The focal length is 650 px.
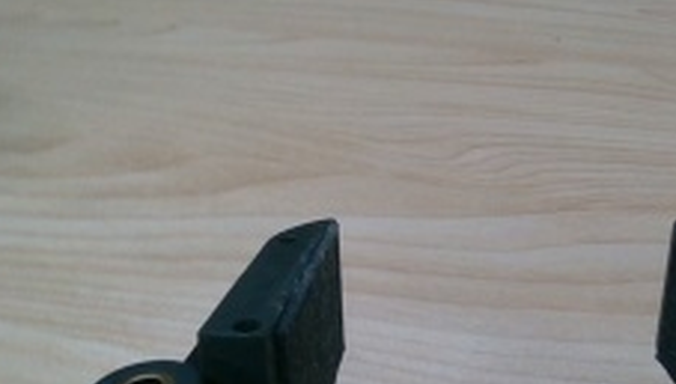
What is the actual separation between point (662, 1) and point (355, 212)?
0.214 meters

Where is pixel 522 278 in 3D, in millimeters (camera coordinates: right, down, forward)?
(53, 25, 180)

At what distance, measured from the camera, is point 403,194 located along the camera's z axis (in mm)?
217

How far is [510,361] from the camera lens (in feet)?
0.519

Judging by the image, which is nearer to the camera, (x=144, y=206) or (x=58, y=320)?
(x=58, y=320)

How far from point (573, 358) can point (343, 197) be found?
9.5 cm

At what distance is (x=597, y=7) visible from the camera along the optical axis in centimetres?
31.4

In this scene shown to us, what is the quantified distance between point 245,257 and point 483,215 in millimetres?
75

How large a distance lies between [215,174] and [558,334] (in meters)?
0.133

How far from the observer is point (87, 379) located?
0.571ft

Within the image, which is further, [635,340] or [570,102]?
[570,102]

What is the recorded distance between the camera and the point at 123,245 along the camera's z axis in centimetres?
21.5

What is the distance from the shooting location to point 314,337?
8.6cm

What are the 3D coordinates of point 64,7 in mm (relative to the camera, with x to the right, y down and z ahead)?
(-140, -96, 377)

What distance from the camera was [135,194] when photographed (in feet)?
0.772

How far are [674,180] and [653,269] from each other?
46 mm

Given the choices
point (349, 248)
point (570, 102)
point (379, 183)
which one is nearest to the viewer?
point (349, 248)

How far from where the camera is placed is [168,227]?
8.64 inches

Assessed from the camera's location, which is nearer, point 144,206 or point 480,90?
point 144,206

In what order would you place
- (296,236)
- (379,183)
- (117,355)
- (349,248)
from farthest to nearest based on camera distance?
(379,183) → (349,248) → (117,355) → (296,236)

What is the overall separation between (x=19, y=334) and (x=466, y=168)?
143 millimetres

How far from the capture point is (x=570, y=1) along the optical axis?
1.060 ft

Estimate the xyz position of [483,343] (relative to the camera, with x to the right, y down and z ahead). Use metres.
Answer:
(0.038, 0.040, 0.164)
